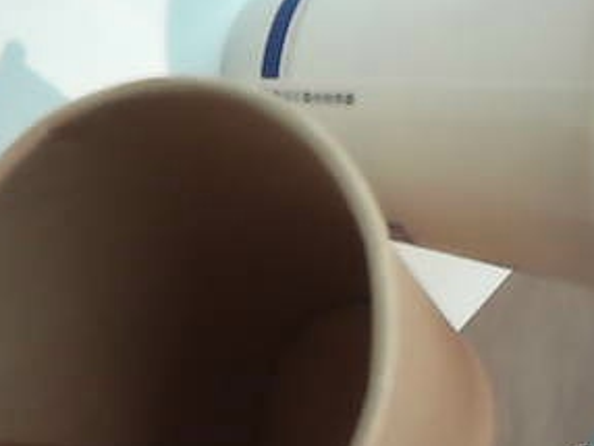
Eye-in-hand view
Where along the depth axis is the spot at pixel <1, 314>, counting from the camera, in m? I'd estimate 0.150 m.
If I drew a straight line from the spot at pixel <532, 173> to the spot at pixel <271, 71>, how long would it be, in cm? The distance is about 6.0 cm.
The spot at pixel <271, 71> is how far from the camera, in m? Depth: 0.185 m.
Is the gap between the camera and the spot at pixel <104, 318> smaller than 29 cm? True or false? True.
